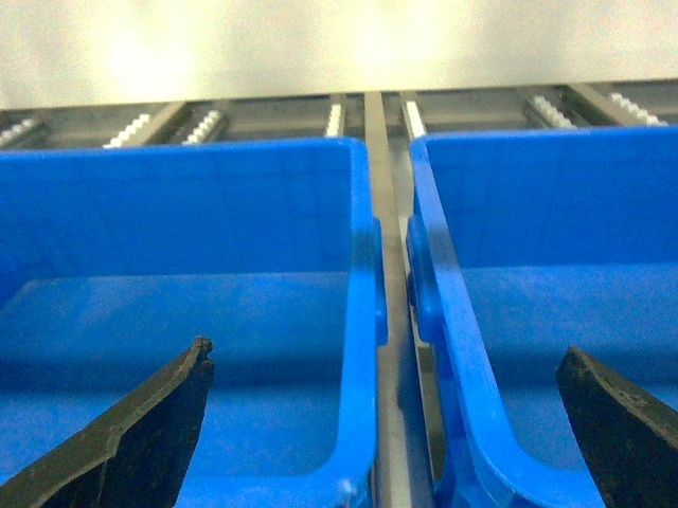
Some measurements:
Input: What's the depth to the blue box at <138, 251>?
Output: 47.4 cm
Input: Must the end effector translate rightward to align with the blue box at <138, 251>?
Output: no
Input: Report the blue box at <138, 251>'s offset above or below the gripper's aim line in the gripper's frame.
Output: down: 15.7 cm
